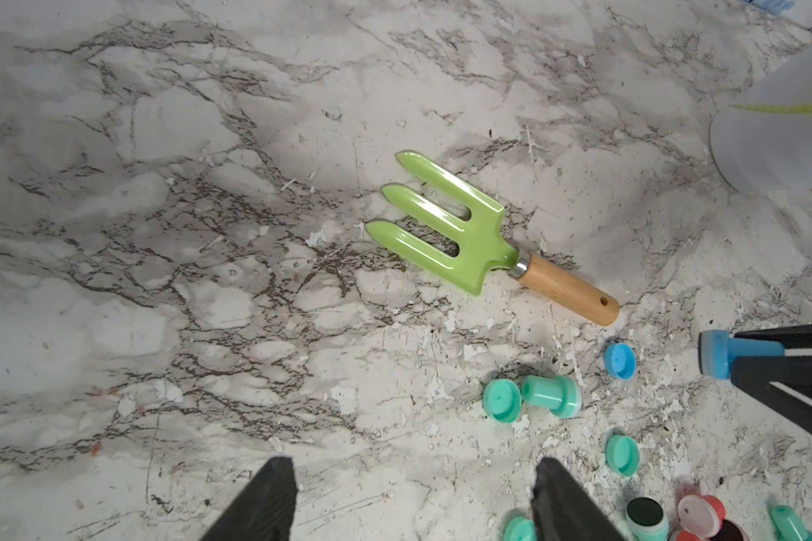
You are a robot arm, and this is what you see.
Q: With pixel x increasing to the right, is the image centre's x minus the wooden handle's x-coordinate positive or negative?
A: Negative.
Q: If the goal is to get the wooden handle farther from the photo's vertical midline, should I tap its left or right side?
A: Left.
